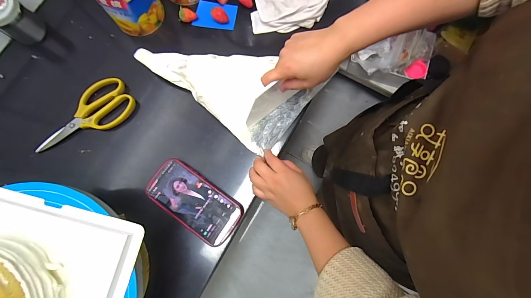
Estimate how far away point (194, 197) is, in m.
0.445
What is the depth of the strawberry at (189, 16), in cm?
52.3
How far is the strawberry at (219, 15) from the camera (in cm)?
52.4
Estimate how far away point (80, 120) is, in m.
0.477
